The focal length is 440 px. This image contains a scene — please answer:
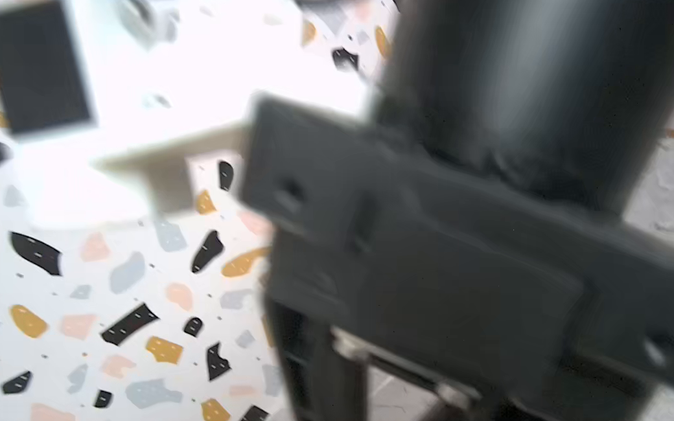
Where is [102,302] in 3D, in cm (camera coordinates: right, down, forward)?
(-24.0, 9.3, 47.8)

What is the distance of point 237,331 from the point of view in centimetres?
54.7

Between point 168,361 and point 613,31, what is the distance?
53.9 cm

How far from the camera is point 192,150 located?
10.3 centimetres

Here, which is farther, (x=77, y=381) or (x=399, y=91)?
(x=77, y=381)

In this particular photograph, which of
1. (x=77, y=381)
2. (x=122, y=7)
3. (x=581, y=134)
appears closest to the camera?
(x=581, y=134)

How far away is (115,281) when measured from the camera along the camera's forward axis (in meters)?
0.483

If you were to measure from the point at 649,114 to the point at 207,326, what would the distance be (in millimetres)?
525

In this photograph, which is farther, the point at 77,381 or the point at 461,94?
the point at 77,381

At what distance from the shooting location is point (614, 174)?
0.069 metres

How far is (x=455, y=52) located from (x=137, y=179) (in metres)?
0.075

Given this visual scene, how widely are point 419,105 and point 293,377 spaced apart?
0.180 feet

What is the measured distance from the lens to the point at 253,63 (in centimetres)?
9.7

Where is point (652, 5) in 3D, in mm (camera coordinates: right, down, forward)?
(46, -27, 63)

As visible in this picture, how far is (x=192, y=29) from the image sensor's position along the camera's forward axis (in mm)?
104

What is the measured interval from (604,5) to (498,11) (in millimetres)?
15

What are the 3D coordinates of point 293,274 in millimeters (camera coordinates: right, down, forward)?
(-7, 11, 75)

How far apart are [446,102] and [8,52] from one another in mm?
93

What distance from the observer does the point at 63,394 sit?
463mm

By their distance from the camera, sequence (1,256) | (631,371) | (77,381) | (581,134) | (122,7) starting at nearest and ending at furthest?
(631,371) → (581,134) → (122,7) → (1,256) → (77,381)

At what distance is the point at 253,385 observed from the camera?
0.559 metres

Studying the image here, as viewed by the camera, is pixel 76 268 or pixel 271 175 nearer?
pixel 271 175

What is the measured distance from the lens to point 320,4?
57.1 cm
